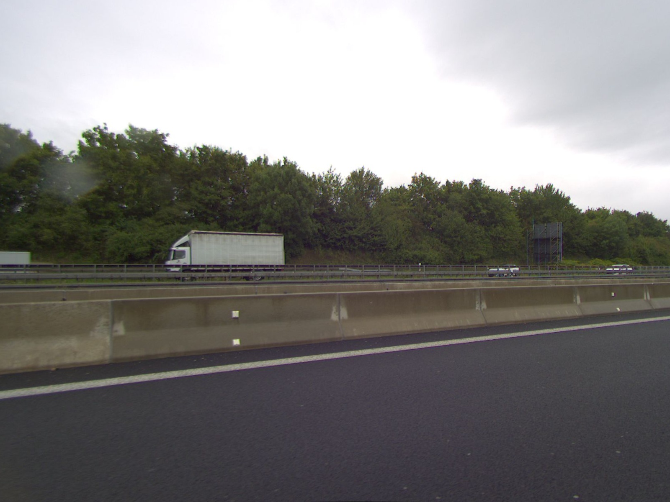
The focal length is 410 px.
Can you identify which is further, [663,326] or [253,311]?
[663,326]

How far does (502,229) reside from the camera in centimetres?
6088

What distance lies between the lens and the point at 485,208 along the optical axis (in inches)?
2409

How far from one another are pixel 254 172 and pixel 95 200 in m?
14.7

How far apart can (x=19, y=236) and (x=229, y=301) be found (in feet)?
128

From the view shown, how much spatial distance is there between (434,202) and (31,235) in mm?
48353

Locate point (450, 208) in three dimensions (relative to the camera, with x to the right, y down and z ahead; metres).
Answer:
(16.87, -5.88, 59.14)

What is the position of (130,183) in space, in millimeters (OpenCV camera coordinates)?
(-19242, -6124, 40543)

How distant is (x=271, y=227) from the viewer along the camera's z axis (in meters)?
43.5

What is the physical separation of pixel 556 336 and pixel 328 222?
43.5m

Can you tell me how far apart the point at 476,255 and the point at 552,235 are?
1320cm

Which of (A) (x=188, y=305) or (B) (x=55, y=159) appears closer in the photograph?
(A) (x=188, y=305)

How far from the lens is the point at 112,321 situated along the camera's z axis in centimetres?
594

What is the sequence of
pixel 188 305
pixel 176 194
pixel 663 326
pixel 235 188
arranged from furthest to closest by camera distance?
pixel 176 194, pixel 235 188, pixel 663 326, pixel 188 305

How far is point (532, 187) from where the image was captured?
69819 mm

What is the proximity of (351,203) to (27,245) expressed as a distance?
103 feet

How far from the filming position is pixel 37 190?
3804 cm

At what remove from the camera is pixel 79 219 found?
37.4m

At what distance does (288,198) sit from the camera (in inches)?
1644

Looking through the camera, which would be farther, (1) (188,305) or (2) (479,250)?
(2) (479,250)

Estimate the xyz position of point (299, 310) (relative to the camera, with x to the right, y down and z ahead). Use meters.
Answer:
(-0.60, 0.98, 7.15)

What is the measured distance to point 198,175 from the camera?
45252 millimetres

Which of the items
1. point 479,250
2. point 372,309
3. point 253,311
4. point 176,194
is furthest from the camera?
point 479,250
